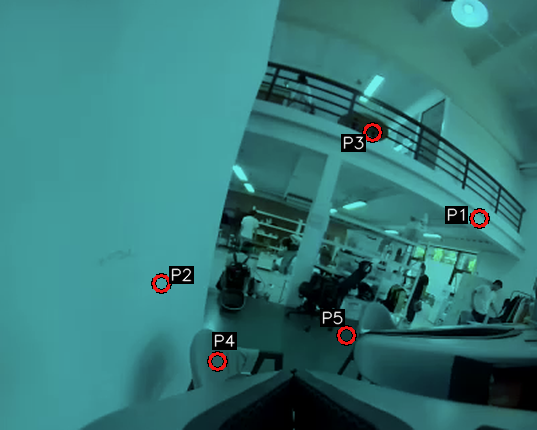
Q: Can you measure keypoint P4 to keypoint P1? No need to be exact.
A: 4.9 m
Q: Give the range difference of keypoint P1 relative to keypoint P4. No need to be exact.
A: 2.2 m
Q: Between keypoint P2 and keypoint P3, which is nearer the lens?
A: keypoint P2
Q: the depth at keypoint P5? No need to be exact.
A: 2.3 m
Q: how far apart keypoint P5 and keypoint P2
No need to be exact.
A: 2.6 m
